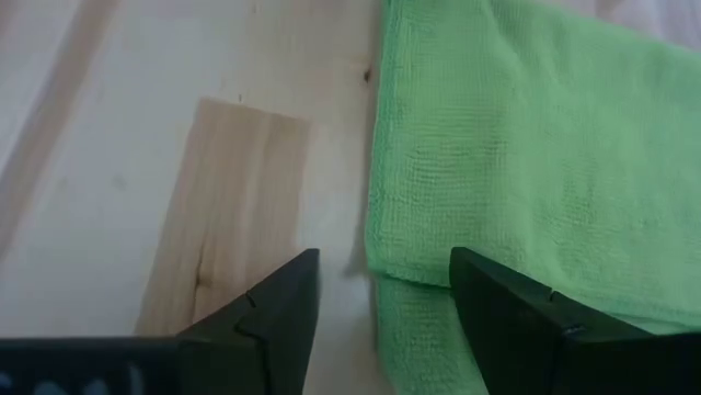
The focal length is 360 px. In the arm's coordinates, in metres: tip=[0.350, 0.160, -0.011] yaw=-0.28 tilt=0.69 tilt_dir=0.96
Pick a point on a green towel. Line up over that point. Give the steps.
Green towel: pixel (537, 149)
Spot straight below the gripper: (380, 261)
Offset right in the picture: about 0.065 m
Offset up in the picture: about 0.045 m
Picture right, in the arm's axes = (cos(yaw), sin(yaw)) = (cos(-0.28), sin(-0.28)) = (0.961, -0.276)
Picture up, in the arm's axes = (-sin(yaw), cos(yaw)) = (0.276, 0.961)
Move = offset right * picture right + offset up * picture up = 0.065 * (0.961, -0.276) + 0.045 * (0.276, 0.961) = (0.075, 0.025) m
Goal = tip + move = (0.350, 0.160) + (0.075, 0.025) = (0.425, 0.185) m
Length of the move = sqrt(0.075^2 + 0.025^2) = 0.079 m
Already lined up (within 0.02 m)? 0.079 >= 0.02, so no
